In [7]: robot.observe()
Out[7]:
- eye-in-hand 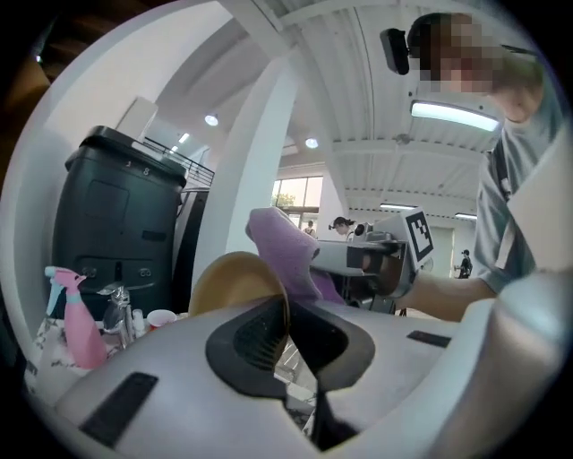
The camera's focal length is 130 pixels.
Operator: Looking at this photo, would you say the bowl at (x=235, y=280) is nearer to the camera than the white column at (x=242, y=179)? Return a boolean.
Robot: true
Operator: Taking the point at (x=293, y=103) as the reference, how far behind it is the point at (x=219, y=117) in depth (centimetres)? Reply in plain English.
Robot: Behind the point at (x=293, y=103), at a greater camera distance, sits the point at (x=219, y=117), by 290.8 centimetres.
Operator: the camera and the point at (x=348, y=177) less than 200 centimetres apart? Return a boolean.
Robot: false
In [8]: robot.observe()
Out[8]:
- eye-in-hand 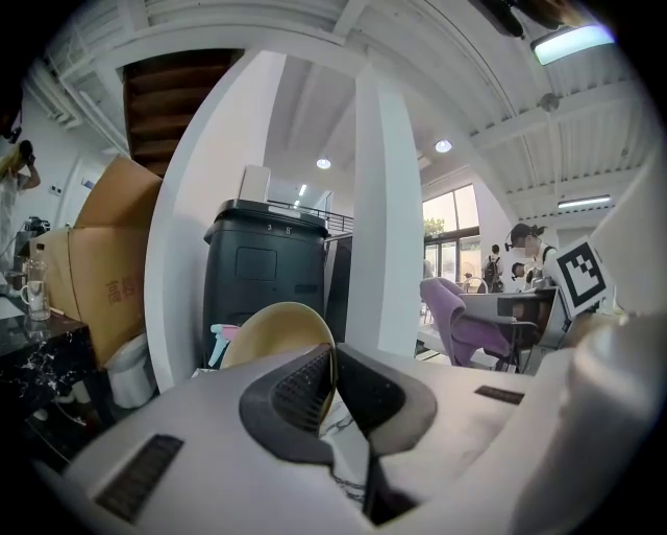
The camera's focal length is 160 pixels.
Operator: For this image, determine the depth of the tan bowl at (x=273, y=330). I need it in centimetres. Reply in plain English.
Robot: Looking through the camera, the tan bowl at (x=273, y=330) is about 12.8 centimetres away.
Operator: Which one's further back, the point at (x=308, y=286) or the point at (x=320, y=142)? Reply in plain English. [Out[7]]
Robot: Between the point at (x=308, y=286) and the point at (x=320, y=142), the greater distance from the camera belongs to the point at (x=320, y=142).
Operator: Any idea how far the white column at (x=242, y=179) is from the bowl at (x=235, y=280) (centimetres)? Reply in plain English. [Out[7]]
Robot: The white column at (x=242, y=179) and the bowl at (x=235, y=280) sit about 44.0 centimetres from each other.
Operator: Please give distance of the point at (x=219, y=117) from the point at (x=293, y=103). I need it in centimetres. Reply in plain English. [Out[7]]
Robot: The straight-line distance between the point at (x=219, y=117) and the point at (x=293, y=103) is 477.8 centimetres.
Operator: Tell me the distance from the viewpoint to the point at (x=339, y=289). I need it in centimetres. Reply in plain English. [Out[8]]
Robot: Looking through the camera, the point at (x=339, y=289) is about 96.3 centimetres away.
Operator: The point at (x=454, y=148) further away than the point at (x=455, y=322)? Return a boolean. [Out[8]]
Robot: true
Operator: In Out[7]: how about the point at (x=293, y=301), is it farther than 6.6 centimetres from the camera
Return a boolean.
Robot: true
